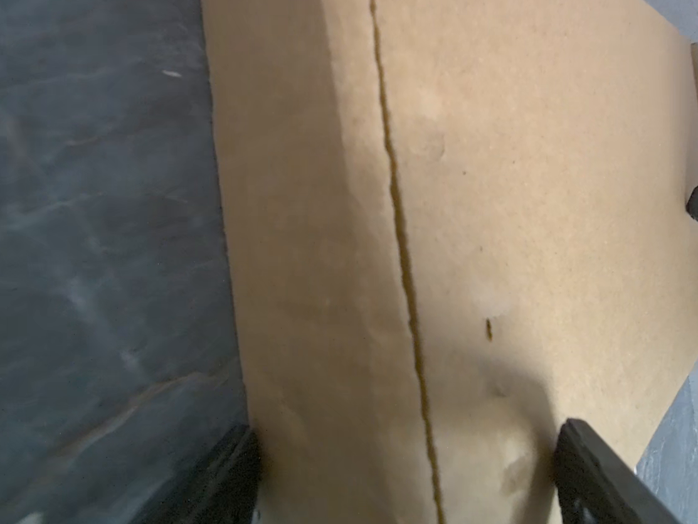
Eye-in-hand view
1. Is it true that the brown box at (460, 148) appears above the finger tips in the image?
Yes.
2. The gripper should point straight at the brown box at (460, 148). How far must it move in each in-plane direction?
Correction is 1.2 cm right and 6.0 cm up.
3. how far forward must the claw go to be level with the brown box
Looks like 2.0 cm.
